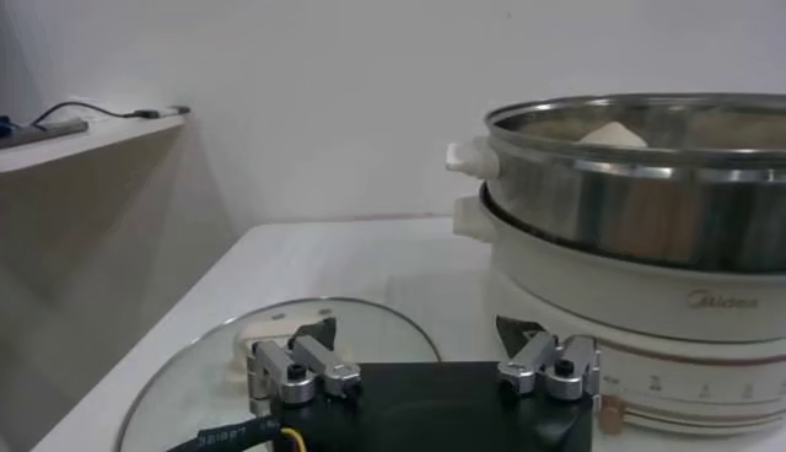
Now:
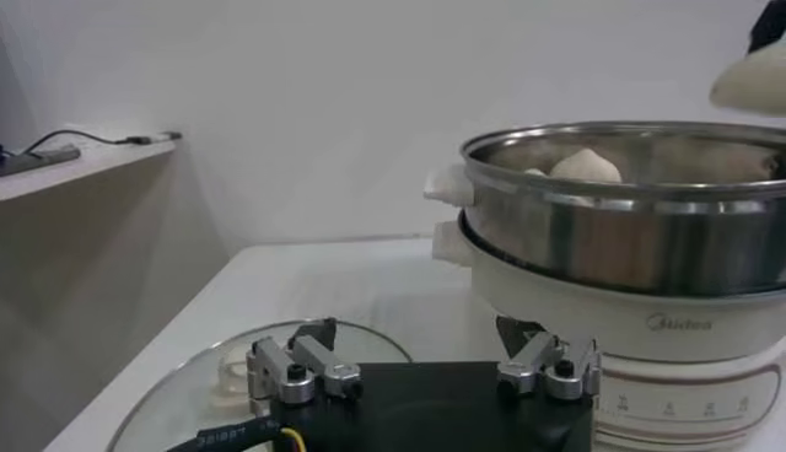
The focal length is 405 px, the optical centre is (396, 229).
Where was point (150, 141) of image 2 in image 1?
[158, 115]
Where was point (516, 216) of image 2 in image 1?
[547, 187]
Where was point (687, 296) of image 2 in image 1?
[734, 272]
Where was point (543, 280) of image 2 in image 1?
[575, 255]
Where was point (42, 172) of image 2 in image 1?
[47, 145]
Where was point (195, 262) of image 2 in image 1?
[205, 240]
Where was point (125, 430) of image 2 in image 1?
[140, 404]
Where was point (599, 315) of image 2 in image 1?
[635, 291]
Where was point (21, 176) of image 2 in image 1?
[25, 148]
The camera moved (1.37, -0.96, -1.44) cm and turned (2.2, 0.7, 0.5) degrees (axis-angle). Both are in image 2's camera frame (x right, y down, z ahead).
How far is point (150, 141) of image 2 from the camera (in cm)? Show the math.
In image 1: (158, 115)
Lens distortion: small
Corrected for the turn = (158, 115) rotated by (-2.2, -0.7, -0.5) degrees = (153, 133)
Disparity in y = 133 - 141 = -8 px, too small to triangulate
Estimated depth ≈ 66.8 cm
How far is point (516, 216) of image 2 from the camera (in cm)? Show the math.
In image 1: (547, 187)
Lens distortion: small
Corrected for the turn = (547, 187) rotated by (-2.2, -0.7, -0.5) degrees = (541, 202)
Disparity in x = 541 - 516 = 25 px
Pixels from centre = 541 - 396 = 145 px
Depth = (focal length · move right - pixels from centre · move ahead) / disparity = (405 · 1.37 - 145 · (-1.44)) / 25 = (554.85 - (-208.8)) / 25 = 763.65 / 25 = 30.5 cm
